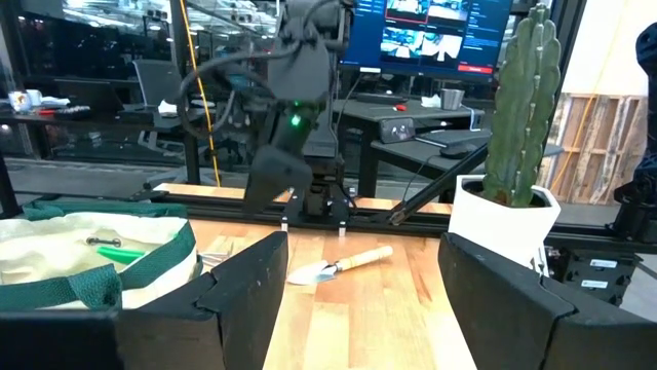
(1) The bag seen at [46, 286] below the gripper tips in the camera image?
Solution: yes
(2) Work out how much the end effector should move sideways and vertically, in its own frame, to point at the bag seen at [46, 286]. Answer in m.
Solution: 0.193 m to the left, then 0.075 m down
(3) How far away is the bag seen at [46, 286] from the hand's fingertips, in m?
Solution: 0.221 m
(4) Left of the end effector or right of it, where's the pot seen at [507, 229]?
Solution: right
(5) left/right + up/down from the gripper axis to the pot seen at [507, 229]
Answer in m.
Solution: 0.223 m to the right, then 0.146 m down
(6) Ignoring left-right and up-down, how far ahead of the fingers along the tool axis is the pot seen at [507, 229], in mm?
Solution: 299 mm
